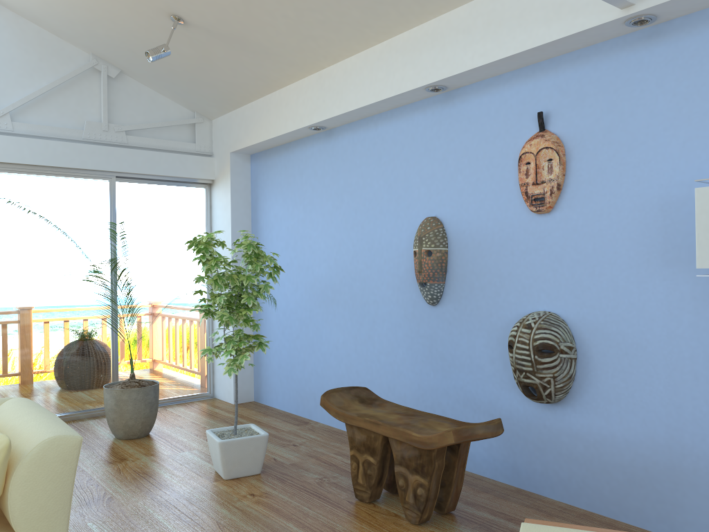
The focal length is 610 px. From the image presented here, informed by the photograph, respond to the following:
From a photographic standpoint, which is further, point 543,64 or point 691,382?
point 543,64

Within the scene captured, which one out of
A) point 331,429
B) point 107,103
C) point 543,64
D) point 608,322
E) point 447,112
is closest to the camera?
point 608,322

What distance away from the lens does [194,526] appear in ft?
9.23

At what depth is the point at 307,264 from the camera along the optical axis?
479cm

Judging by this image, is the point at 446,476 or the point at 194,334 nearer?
the point at 446,476

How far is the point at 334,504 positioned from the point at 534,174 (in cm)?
193

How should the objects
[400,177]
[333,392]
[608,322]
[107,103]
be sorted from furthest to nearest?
[107,103] > [400,177] > [333,392] > [608,322]

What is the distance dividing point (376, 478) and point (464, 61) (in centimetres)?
218

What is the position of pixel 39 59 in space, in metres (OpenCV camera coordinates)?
(-2.47, -1.61, 4.80)

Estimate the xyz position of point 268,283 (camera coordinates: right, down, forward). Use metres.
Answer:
(-0.51, 0.10, 3.63)

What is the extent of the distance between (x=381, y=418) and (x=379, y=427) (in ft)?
0.19

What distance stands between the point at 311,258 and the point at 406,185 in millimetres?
1162

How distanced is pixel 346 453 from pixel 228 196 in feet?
8.43

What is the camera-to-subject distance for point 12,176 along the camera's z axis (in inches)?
183

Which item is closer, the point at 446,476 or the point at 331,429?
the point at 446,476

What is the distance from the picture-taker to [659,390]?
2.65 meters

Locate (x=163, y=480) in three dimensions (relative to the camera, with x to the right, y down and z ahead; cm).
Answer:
(-107, 120, 344)

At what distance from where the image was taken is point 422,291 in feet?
12.1

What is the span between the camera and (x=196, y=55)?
4551mm

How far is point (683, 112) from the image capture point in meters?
2.56

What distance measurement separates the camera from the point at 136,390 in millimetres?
4238

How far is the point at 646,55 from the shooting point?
268 centimetres

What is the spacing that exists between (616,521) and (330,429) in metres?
2.18
